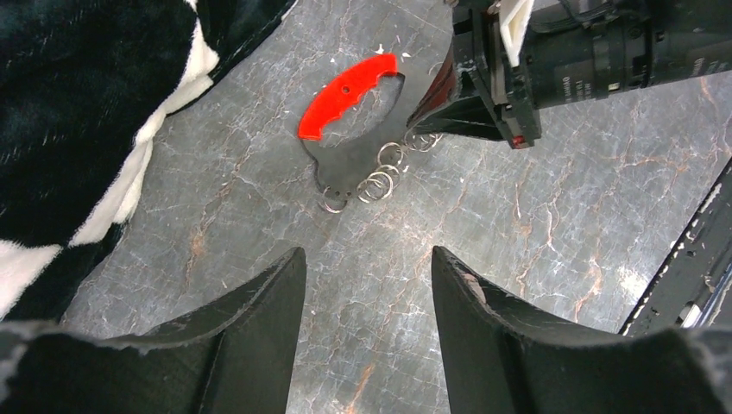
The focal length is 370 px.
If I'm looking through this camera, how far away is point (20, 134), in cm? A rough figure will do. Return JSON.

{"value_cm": 15}

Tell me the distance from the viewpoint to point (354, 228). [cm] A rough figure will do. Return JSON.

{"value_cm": 31}

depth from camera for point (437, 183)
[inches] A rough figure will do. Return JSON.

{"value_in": 13}

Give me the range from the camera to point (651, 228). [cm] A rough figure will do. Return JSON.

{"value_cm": 38}

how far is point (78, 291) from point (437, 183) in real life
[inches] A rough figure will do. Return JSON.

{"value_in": 11}

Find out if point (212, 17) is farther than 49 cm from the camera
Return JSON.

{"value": false}

